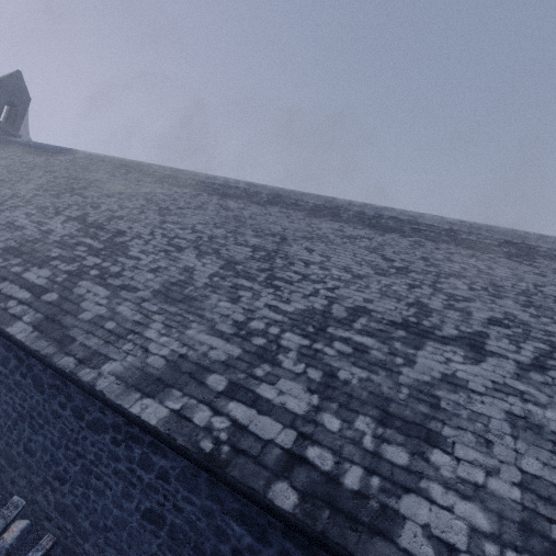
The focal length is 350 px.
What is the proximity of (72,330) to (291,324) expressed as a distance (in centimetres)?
408

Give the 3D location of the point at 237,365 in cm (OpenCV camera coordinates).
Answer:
(-67, 144, 561)

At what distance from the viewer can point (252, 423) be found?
4.73 m

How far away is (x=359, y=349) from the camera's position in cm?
597

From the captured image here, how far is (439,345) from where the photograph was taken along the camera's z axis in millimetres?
6060

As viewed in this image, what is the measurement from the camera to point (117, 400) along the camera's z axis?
500 centimetres

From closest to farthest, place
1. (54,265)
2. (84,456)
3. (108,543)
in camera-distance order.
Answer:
(108,543)
(84,456)
(54,265)

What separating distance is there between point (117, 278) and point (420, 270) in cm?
696

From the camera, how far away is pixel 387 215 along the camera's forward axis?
10.8 metres

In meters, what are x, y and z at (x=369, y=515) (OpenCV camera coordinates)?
(1.00, 2.64, 3.78)

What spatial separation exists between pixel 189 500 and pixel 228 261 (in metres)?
5.40

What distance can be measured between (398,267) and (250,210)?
5283mm

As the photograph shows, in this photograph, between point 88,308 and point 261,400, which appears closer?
point 261,400

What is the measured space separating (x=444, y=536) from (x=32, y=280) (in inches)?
348

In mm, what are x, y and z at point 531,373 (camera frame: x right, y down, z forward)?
(3902, 1488, 5532)

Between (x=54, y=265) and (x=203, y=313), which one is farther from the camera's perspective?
(x=54, y=265)

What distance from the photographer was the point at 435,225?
10191mm

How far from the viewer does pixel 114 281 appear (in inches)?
305

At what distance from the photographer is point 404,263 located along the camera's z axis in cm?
856

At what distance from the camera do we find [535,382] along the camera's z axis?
5380mm

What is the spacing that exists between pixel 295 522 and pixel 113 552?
2.96m

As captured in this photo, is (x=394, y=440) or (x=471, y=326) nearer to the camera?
(x=394, y=440)

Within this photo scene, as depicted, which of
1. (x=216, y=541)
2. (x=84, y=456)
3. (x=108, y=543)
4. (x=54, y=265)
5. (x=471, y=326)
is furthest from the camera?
(x=54, y=265)
